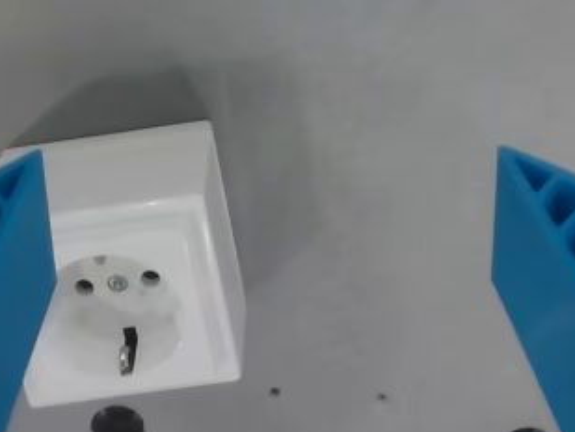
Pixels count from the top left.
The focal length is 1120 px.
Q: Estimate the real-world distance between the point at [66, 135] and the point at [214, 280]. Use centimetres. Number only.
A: 6.8
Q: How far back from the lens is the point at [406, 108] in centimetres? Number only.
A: 32.9
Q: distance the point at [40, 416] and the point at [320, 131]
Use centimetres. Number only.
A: 14.1
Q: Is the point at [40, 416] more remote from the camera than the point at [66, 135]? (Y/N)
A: Y
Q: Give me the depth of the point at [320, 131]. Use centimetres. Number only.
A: 33.2
